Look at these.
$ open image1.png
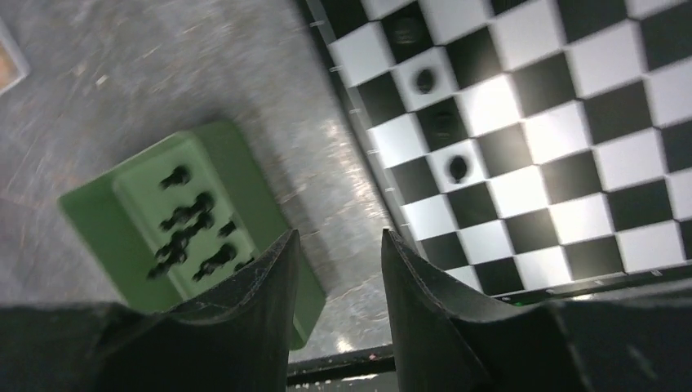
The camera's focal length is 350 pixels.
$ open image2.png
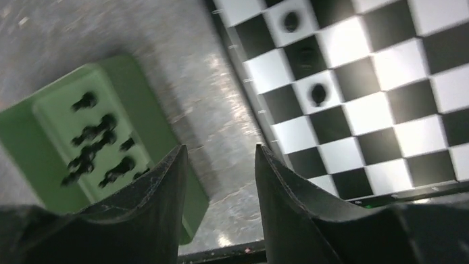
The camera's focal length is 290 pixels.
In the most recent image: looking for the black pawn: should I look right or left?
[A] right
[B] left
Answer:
B
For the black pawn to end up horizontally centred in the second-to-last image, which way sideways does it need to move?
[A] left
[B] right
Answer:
B
